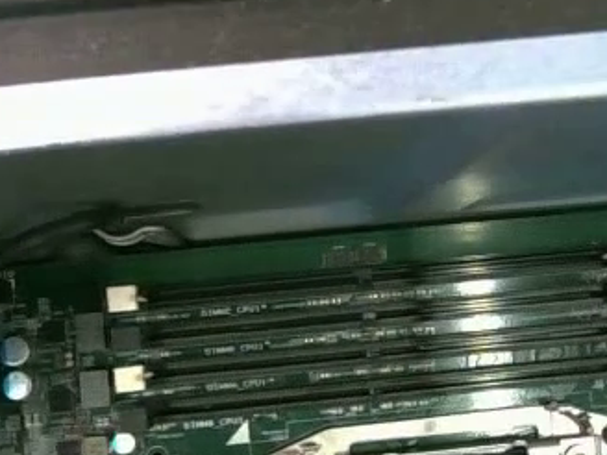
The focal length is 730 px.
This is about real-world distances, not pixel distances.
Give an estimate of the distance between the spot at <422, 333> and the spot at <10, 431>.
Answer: About 11.7 cm.
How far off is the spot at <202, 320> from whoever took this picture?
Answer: About 19.8 cm.
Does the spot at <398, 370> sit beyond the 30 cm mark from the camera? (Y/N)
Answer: N.
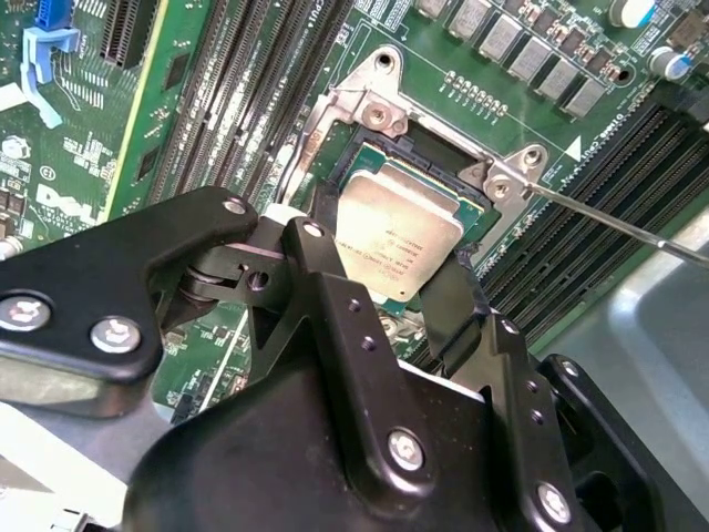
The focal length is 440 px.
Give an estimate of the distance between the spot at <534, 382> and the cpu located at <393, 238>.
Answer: About 6.5 cm.
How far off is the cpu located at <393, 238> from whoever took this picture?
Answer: About 14.5 cm.
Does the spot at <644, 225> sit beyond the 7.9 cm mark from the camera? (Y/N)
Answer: Y.
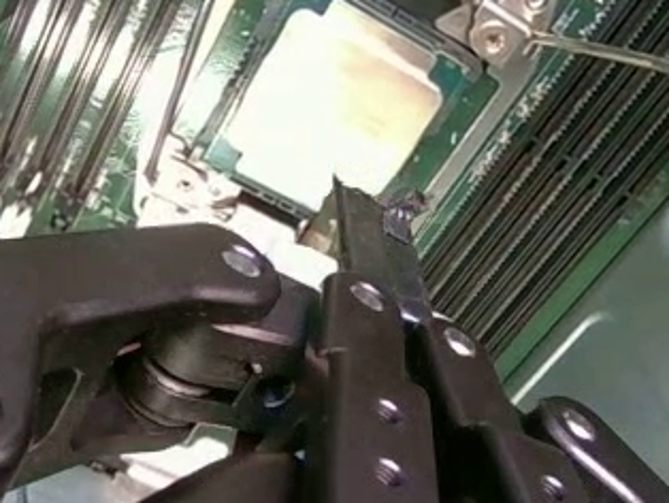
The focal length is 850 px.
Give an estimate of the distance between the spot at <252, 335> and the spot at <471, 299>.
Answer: About 14.2 cm.
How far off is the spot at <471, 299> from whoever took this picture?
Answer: About 24.1 cm.
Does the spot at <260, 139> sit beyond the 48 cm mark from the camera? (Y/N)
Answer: N.
